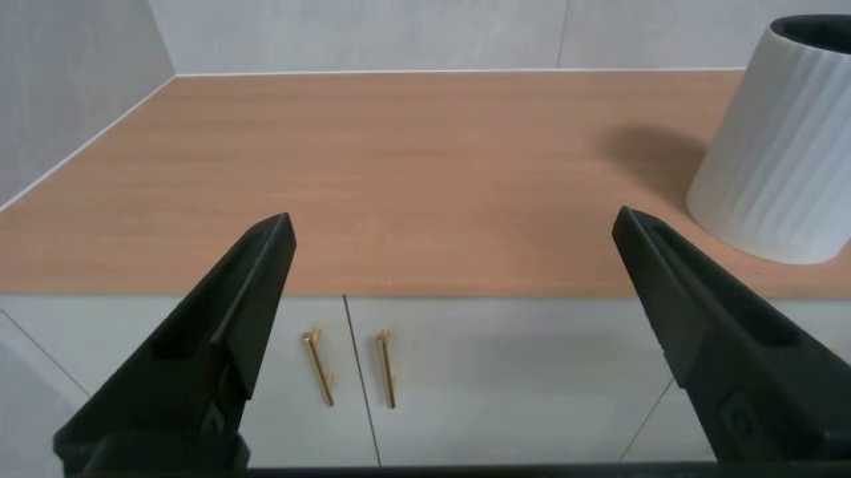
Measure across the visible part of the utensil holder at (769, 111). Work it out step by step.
True size ≈ 22.8 cm
Edge pixels: (769, 25), (769, 259)
Apparent size = 259 - 25 = 234 px
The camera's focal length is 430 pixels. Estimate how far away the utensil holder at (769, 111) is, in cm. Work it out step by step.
Depth = focal length * true size / apparent size = 430 * 22.8 / 234 = 41.9 cm
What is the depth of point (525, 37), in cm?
83.7
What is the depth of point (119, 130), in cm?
68.2
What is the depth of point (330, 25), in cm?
82.2
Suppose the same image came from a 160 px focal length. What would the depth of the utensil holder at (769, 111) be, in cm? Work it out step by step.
Depth = focal length * true size / apparent size = 160 * 22.8 / 234 = 15.6 cm
